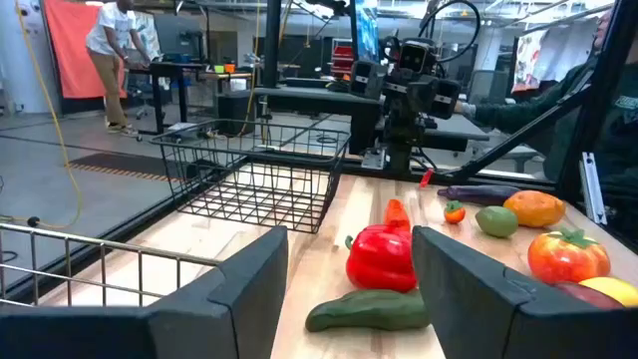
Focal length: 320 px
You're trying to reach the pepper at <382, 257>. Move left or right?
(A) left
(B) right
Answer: (B) right
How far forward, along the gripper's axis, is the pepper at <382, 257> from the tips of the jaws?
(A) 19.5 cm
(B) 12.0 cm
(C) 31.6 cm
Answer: (A) 19.5 cm
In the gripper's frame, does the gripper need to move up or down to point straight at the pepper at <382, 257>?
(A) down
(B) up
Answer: (A) down
